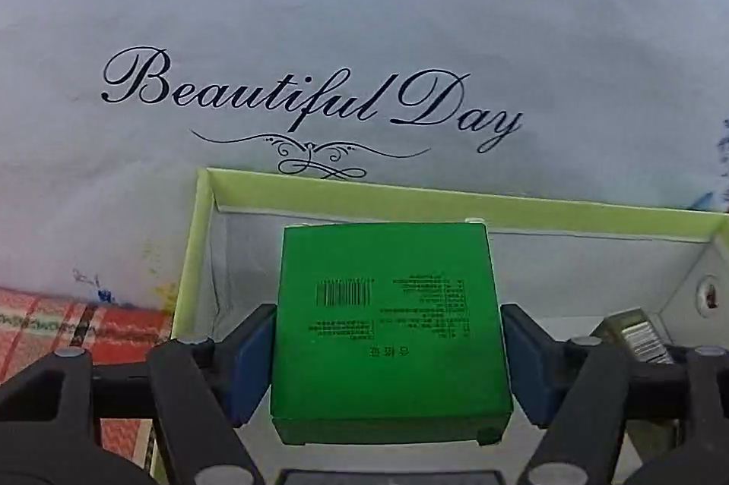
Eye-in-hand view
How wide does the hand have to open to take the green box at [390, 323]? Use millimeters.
Around 54 mm, I'd say.
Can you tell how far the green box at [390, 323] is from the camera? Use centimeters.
The green box at [390, 323] sits about 13.2 cm away.
